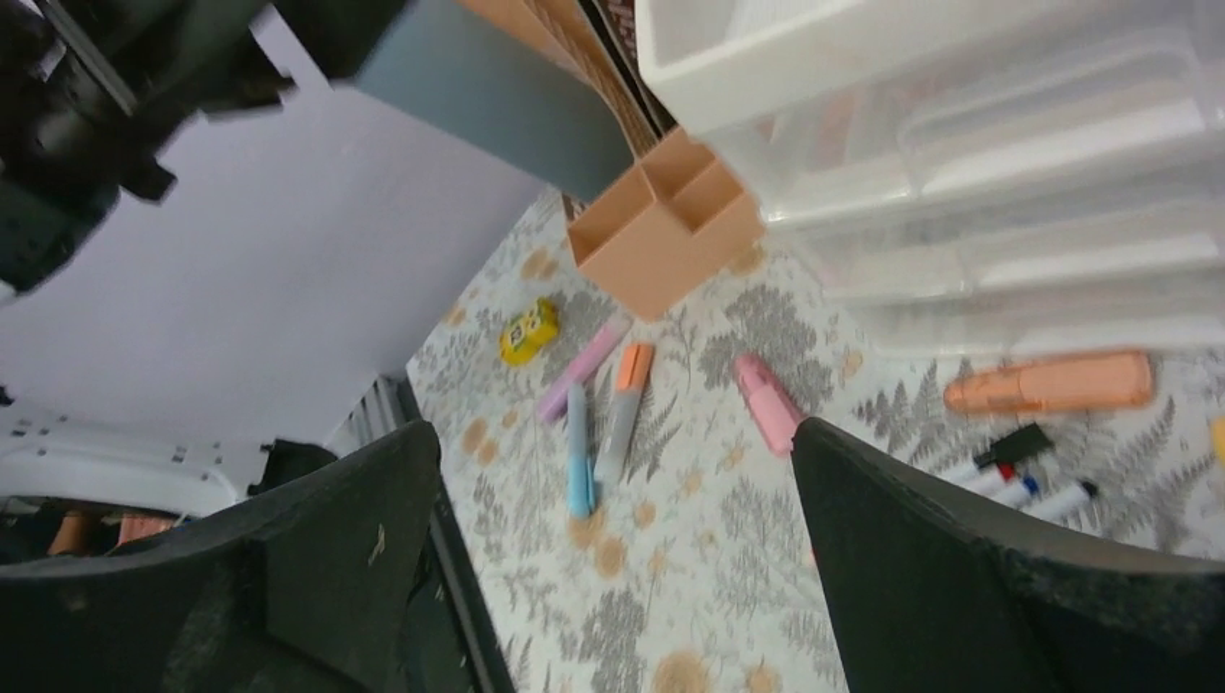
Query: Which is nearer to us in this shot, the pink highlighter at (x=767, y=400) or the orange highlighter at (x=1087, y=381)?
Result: orange highlighter
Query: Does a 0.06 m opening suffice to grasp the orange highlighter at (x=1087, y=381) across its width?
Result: yes
